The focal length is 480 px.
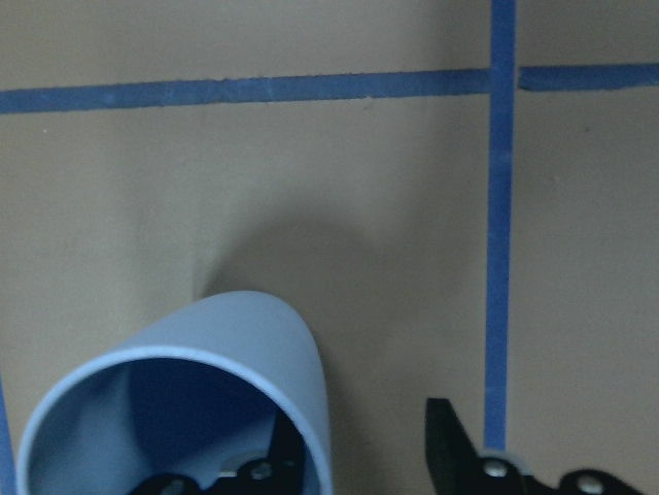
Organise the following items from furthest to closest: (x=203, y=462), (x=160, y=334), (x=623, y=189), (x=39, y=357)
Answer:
(x=39, y=357), (x=623, y=189), (x=203, y=462), (x=160, y=334)

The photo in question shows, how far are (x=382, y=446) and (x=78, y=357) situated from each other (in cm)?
14.7

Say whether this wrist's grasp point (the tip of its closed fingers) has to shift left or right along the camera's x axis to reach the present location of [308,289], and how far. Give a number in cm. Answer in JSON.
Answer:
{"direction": "left", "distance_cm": 2.3}

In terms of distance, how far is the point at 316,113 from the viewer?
0.652ft

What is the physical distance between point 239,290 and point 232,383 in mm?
42

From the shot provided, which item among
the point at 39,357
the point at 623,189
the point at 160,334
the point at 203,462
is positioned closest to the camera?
the point at 160,334

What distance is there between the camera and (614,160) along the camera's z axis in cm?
19.8

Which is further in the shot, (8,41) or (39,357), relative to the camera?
(39,357)

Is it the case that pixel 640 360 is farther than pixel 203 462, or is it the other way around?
pixel 640 360

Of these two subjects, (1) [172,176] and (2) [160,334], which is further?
(1) [172,176]

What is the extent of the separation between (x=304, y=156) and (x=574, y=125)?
4.42 inches

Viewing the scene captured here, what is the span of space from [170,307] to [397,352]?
0.105m

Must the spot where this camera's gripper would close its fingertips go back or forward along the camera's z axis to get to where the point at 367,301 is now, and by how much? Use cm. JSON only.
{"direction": "forward", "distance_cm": 5.1}

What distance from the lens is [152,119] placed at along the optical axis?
201mm

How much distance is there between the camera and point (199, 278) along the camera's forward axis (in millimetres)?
212

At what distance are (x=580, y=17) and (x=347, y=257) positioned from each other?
13.5 cm

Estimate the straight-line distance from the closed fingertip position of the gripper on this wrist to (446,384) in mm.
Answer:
69

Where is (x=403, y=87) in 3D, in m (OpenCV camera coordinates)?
(0.028, -0.066, 0.196)

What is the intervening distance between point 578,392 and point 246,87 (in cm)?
19.9

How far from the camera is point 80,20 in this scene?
0.195m

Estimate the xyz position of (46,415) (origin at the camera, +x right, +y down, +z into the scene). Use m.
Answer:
(-0.072, 0.042, 0.120)

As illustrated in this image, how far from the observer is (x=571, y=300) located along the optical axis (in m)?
0.209

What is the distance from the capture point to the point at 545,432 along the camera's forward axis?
220 mm

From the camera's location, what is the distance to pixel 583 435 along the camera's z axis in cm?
22.0

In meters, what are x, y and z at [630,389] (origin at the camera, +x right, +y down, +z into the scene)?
(0.135, 0.065, 0.216)

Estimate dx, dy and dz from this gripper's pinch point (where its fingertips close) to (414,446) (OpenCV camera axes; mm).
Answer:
(26, 35, 63)

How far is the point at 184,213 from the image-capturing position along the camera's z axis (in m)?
0.207
